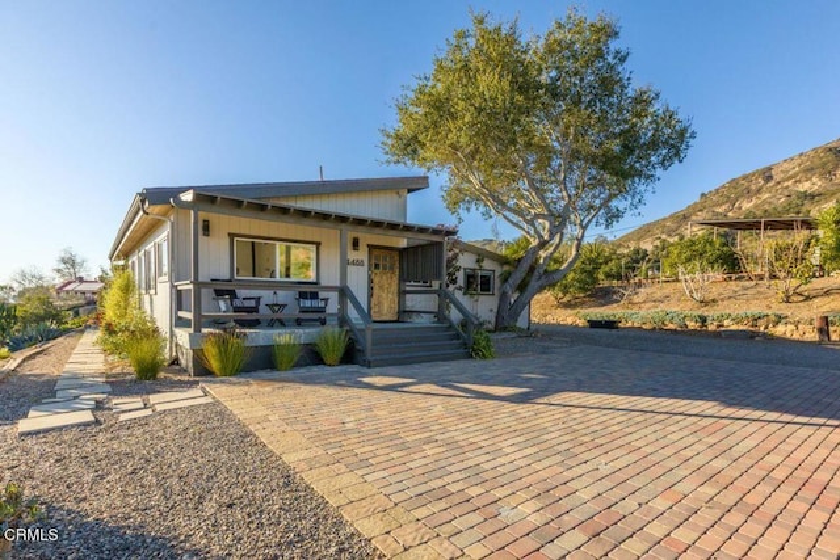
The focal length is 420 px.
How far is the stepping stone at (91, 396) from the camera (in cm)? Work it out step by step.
Opposite edges: (77, 397), (108, 397)
Actual span ≈ 38.3 cm
Apparent span = 108 - 77 = 31 px
Distance from the camera = focal length * actual span / apparent span = 420 * 38.3 / 31 = 518.9 cm
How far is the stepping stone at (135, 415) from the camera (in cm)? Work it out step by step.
Opposite edges: (117, 417), (153, 411)
Actual span ≈ 39.2 cm
Apparent span = sqrt((153 - 117)^2 + (417 - 411)^2) = 36 px
Distance from the camera = focal length * actual span / apparent span = 420 * 39.2 / 36 = 457.3 cm
